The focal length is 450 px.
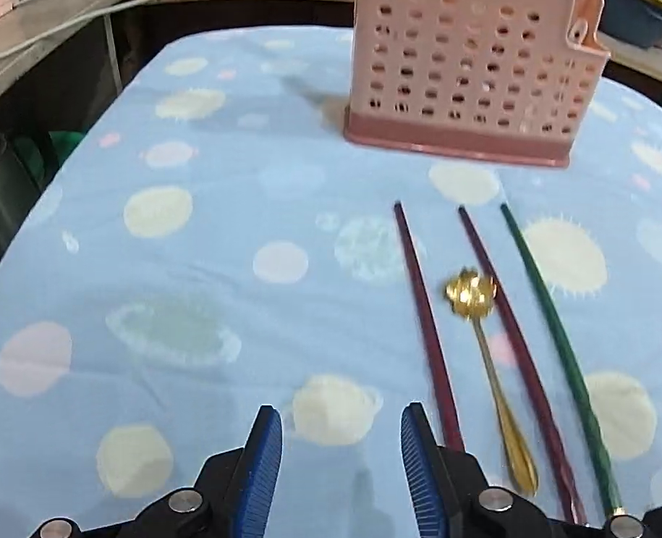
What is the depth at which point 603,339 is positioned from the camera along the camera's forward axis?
0.696 feet

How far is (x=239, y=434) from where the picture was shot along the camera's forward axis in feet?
0.572

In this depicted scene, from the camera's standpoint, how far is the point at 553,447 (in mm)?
170

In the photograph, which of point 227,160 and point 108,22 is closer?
point 227,160

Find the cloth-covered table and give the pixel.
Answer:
(194,279)

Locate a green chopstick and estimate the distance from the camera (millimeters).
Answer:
[569, 358], 201 millimeters

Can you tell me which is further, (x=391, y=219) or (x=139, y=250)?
(x=391, y=219)

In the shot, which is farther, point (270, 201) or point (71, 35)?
point (71, 35)

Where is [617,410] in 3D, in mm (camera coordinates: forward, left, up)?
(184, -146, -70)

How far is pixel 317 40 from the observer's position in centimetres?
46.5

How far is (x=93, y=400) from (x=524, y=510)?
0.183m

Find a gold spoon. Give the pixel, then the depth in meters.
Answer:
(491,366), 0.201 meters

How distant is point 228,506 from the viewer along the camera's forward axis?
7.3 centimetres

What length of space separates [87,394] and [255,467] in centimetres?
13.1

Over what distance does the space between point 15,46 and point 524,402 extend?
0.499 m

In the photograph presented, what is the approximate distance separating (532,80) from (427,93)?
0.074 meters

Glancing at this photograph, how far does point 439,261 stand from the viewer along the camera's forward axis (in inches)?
9.59

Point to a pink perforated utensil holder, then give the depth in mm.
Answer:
(469, 69), 263 mm

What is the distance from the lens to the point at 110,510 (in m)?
0.146

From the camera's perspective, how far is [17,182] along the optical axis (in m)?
0.466

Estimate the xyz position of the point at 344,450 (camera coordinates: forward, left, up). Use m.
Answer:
(0.172, -0.005, -0.074)
